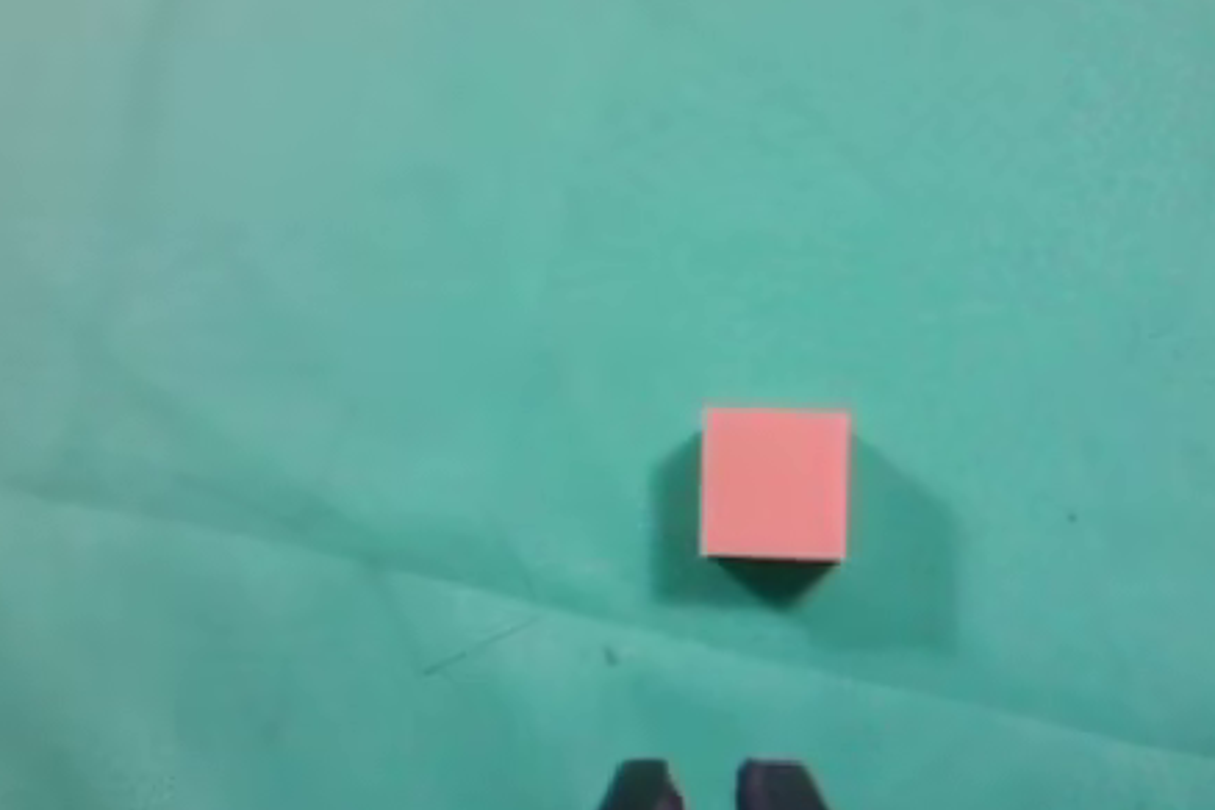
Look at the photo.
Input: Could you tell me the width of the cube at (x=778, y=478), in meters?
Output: around 0.035 m
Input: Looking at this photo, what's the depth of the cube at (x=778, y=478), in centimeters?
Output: around 33.2 cm
